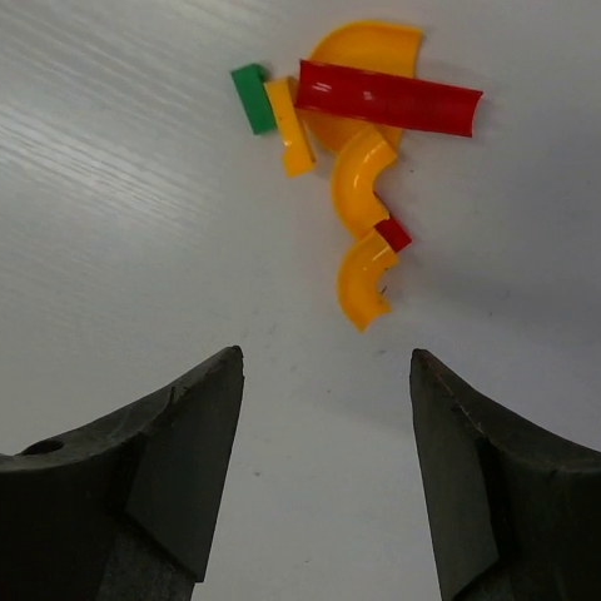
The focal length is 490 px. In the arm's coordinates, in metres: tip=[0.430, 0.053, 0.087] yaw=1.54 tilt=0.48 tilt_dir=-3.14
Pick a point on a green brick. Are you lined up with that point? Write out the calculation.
Green brick: at (249, 78)
Where the gripper would land: (333, 289)
Gap right in the picture ≈ -0.029 m
Gap up in the picture ≈ 0.080 m
Picture right, in the arm's axes = (cos(yaw), sin(yaw)) = (cos(1.54), sin(1.54)) = (0.031, 1.000)
Picture up, in the arm's axes = (-sin(yaw), cos(yaw)) = (-1.000, 0.031)
Move = gap right · picture right + gap up · picture up = -0.029 · (0.031, 1.000) + 0.080 · (-1.000, 0.031) = (-0.081, -0.027) m
Target = tip + move = (0.430, 0.053) + (-0.081, -0.027) = (0.349, 0.026) m
Length of the move = √((-0.081)² + (-0.027)²) = 0.085 m
Lined up (within 0.02 m)? 0.085 ≥ 0.02, so no
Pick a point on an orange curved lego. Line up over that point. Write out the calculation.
Orange curved lego: at (372, 256)
Where the gripper would land: (333, 289)
Gap right in the picture ≈ 0.016 m
Gap up in the picture ≈ 0.015 m
Picture right, in the arm's axes = (cos(yaw), sin(yaw)) = (cos(1.54), sin(1.54)) = (0.031, 1.000)
Picture up, in the arm's axes = (-sin(yaw), cos(yaw)) = (-1.000, 0.031)
Move = gap right · picture right + gap up · picture up = 0.016 · (0.031, 1.000) + 0.015 · (-1.000, 0.031) = (-0.015, 0.016) m
Target = tip + move = (0.430, 0.053) + (-0.015, 0.016) = (0.415, 0.069) m
Length of the move = √((-0.015)² + 0.016²) = 0.022 m
Lined up before the move (within 0.02 m)? 0.022 ≥ 0.02, so no
